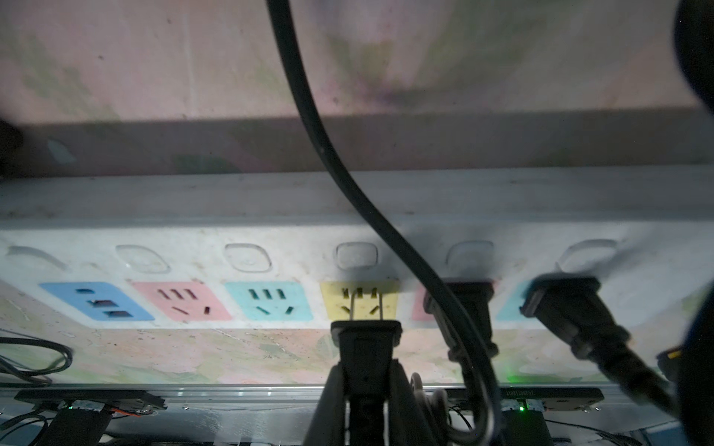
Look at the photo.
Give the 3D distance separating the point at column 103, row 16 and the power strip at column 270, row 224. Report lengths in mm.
73 mm.
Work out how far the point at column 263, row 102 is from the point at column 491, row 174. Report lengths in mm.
86 mm.
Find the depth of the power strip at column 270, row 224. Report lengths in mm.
82 mm.
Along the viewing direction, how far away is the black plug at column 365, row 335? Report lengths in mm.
89 mm.
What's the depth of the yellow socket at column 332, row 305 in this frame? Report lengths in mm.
109 mm.
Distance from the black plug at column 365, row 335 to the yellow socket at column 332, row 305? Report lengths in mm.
24 mm.
